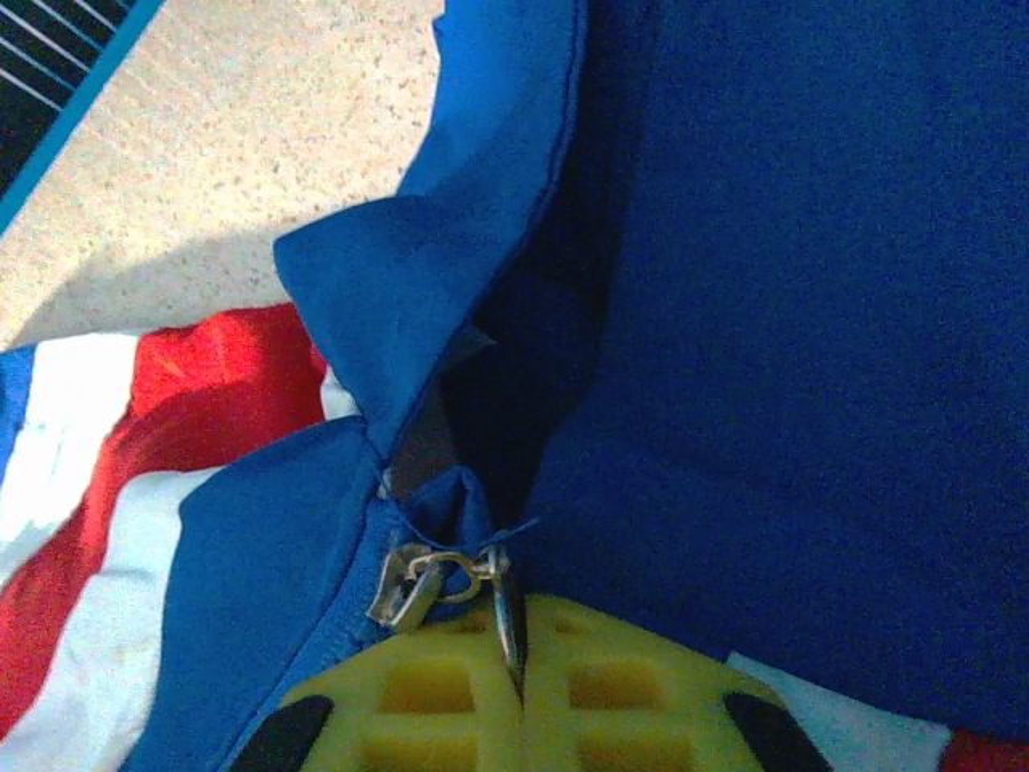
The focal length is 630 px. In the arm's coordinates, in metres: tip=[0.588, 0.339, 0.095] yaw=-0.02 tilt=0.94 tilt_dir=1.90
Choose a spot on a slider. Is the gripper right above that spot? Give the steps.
Slider: at (402, 587)
Where the gripper would land: (628, 635)
Offset right in the image ≈ -0.009 m
Offset up in the image ≈ 0.004 m
Image right, in the arm's axes = (cos(yaw), sin(yaw)) = (cos(-0.02), sin(-0.02)) = (1.000, -0.020)
Image up, in the arm's axes = (-sin(yaw), cos(yaw)) = (0.020, 1.000)
Move = offset right × image right + offset up × image up = -0.009 × (1.000, -0.020) + 0.004 × (0.020, 1.000) = (-0.009, 0.004) m
Goal = tip + move = (0.588, 0.339) + (-0.009, 0.004) = (0.579, 0.343) m
Distance to move = √((-0.009)² + 0.004²) = 0.010 m
Lined up (within 0.02 m)? 0.010 < 0.02, so yes
